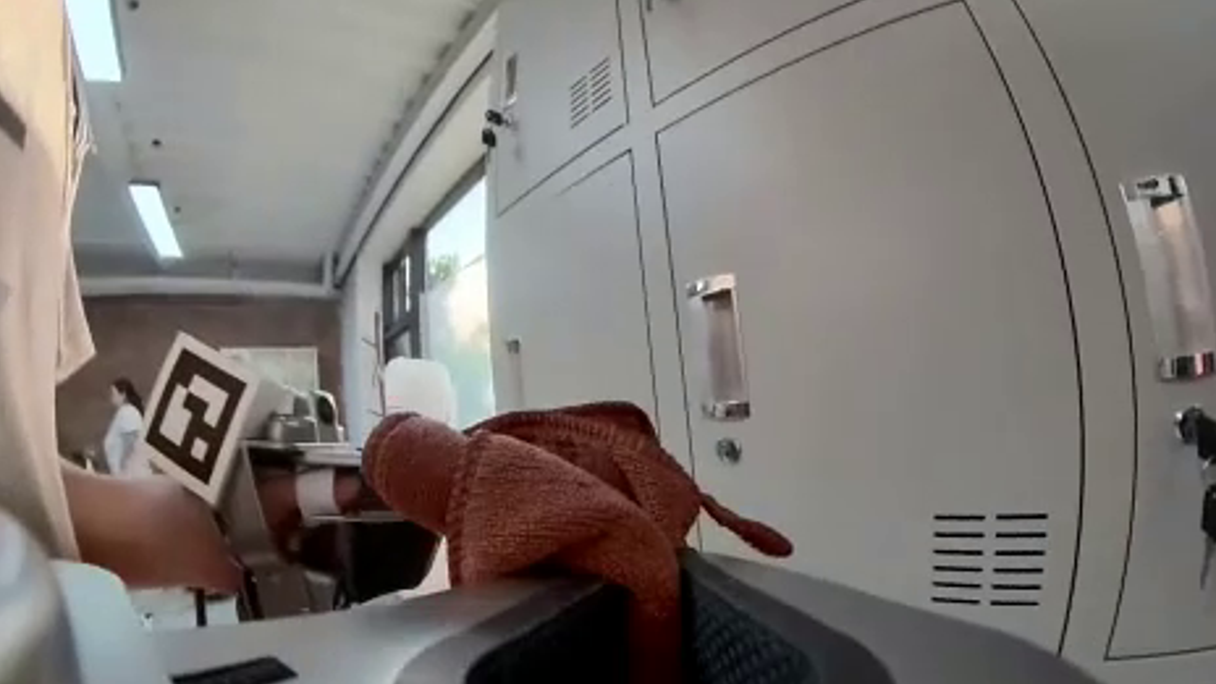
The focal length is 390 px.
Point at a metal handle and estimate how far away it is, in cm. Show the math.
Pixel: (711, 294)
Endpoints: (710, 279), (726, 419)
Span in the image = √((726 - 710)² + (419 - 279)²) = 141 px
Actual span ≈ 10.8 cm
Depth = focal length · actual span / span in the image = 390 · 10.8 / 141 = 29.9 cm
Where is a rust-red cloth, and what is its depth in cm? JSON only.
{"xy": [577, 491], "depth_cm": 9.6}
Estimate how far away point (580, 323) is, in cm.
39.7
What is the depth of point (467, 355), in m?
2.33
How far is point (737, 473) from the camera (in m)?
0.29
